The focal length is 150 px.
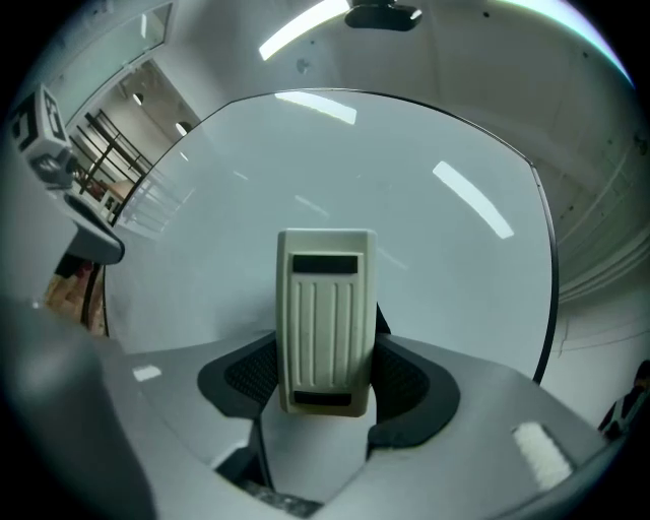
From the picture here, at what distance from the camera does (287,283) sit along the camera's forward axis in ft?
0.288

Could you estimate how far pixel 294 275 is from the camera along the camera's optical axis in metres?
0.088

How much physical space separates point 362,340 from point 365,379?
0.090 ft

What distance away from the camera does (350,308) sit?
83 millimetres

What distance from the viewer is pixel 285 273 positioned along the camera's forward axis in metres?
0.088

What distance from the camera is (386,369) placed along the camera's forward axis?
0.074 meters

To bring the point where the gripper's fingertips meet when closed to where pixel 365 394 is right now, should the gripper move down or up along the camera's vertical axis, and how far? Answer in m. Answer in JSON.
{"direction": "down", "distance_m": 0.032}

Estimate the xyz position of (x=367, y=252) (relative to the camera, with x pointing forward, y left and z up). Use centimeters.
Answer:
(8.7, -2.4, 0.3)

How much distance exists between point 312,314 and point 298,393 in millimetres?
55

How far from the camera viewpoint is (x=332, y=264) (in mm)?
88

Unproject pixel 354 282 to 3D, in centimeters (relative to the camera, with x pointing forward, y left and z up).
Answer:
(8.6, -1.6, -1.4)

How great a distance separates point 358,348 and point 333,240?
0.065 metres

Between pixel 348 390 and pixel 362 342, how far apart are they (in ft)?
0.110

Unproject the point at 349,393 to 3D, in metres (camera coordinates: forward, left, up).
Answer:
(0.076, -0.015, -0.084)

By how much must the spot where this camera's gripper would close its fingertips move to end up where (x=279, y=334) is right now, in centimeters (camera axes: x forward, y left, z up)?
(-2.1, 2.1, 0.6)

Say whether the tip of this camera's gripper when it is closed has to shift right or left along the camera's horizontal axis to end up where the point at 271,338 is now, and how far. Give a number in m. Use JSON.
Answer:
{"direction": "left", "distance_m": 0.027}

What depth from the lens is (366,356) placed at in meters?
0.081

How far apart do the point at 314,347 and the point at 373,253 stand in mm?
65

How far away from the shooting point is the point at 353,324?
82mm

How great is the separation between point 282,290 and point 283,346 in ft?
0.113

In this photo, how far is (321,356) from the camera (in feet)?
0.263

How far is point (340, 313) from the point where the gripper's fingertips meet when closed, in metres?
0.035
